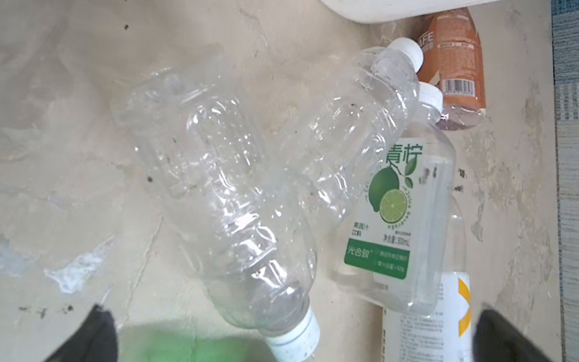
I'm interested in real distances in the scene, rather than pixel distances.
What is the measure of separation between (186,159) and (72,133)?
0.063 metres

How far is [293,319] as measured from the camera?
22.2cm

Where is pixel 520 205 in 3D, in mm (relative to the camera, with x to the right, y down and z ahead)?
(329, 28, 570)

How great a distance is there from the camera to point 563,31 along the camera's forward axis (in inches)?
28.31

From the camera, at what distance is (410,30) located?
370 millimetres

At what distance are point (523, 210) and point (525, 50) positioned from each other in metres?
0.228

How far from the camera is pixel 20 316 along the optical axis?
0.598 feet

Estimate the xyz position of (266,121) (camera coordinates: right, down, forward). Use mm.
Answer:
(-15, -38, 261)

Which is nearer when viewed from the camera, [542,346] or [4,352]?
[4,352]

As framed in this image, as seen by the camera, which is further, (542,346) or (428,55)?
(542,346)

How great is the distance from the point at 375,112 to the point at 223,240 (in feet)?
0.390

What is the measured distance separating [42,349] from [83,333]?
0.123 m

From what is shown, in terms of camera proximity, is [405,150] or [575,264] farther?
[575,264]

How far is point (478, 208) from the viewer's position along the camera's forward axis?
0.476 meters

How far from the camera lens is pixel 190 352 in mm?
238

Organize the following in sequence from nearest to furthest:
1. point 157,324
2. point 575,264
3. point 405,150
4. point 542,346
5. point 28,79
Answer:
point 28,79, point 157,324, point 405,150, point 542,346, point 575,264

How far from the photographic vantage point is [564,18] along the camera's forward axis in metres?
0.716

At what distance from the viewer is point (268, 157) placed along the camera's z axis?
19.2cm

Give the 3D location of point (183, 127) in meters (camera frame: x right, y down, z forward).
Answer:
(-0.044, -0.022, 0.161)

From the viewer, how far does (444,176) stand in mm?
286

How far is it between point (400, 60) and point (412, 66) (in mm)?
24

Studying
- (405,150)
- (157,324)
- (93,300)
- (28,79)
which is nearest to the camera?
(28,79)

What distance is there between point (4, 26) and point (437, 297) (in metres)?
0.290
